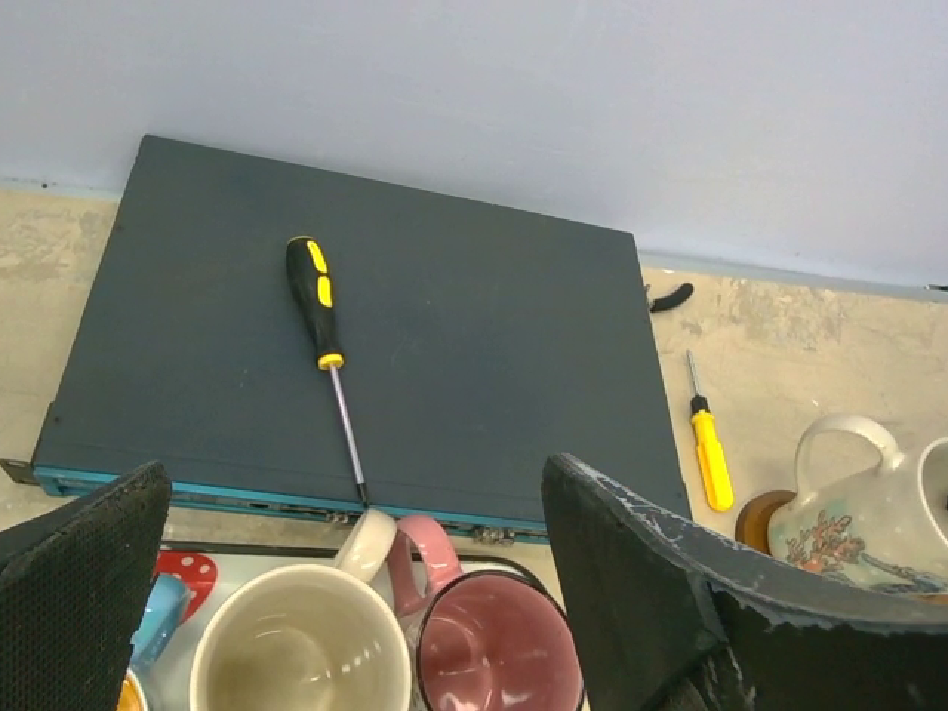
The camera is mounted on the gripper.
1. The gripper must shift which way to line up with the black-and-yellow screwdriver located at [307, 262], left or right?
Left
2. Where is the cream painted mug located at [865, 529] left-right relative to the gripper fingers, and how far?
Right: 316 mm
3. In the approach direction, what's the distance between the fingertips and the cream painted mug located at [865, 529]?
About 114 mm
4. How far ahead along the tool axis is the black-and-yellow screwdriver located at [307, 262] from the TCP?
About 277 mm
